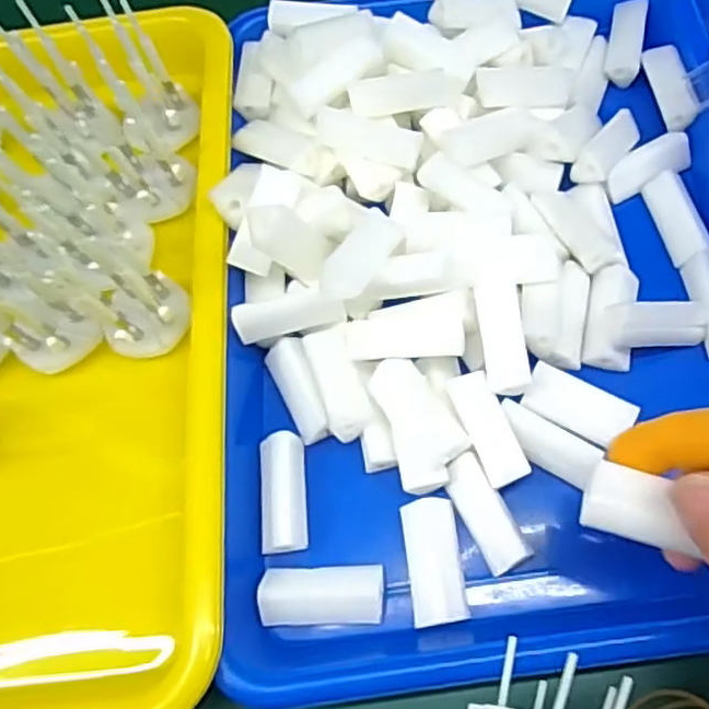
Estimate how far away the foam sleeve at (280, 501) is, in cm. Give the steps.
Edges: (282, 430), (286, 553)
Actual size ≈ 4.9 cm
Apparent size = √((286 − 282)² + (553 − 430)²) = 123 px
Focal length ≈ 720 px
Distance = focal length × actual size / apparent size = 720 × 4.9 / 123 = 28.7 cm
